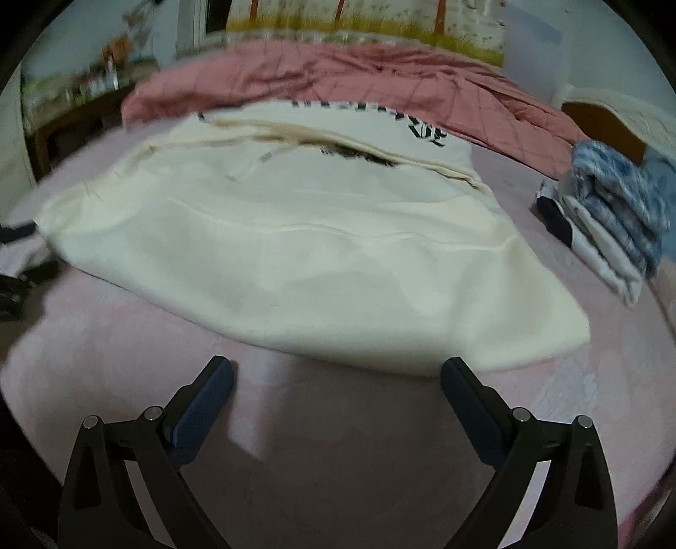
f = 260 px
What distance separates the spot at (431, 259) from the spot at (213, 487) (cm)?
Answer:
17.7 centimetres
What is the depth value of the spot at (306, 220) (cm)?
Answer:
17.6 centimetres
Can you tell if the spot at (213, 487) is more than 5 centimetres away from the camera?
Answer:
Yes
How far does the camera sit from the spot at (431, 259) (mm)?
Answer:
165 millimetres
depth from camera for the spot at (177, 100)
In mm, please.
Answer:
523 millimetres
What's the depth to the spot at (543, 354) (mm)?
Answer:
111 millimetres
